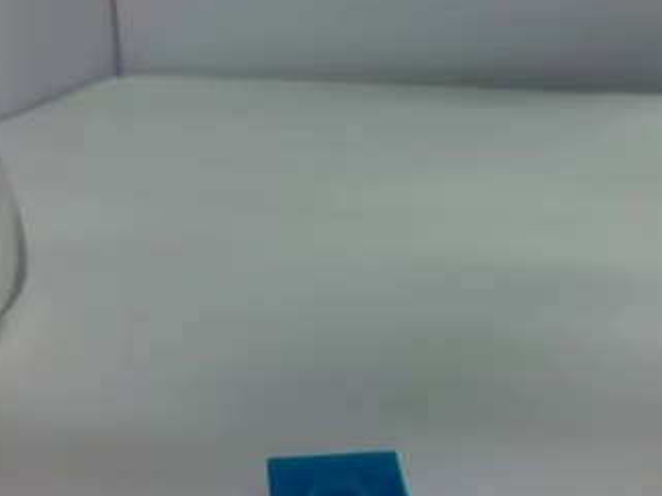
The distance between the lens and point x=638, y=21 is 71.7 centimetres.
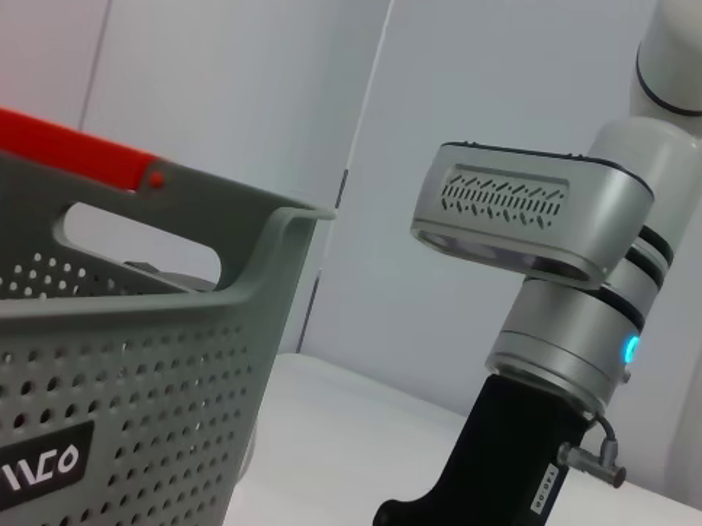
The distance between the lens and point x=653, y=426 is 84.8 centimetres.
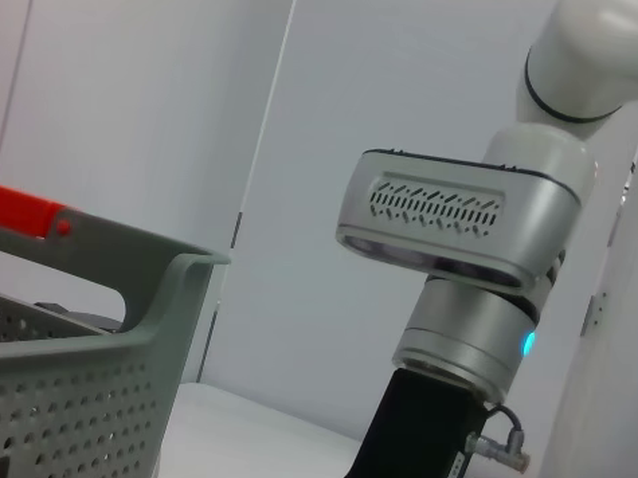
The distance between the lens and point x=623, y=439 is 85.0 centimetres.
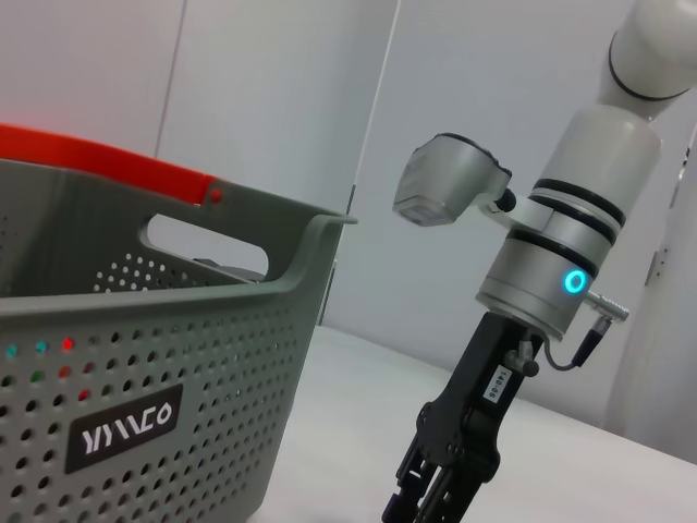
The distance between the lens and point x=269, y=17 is 66.8 centimetres.
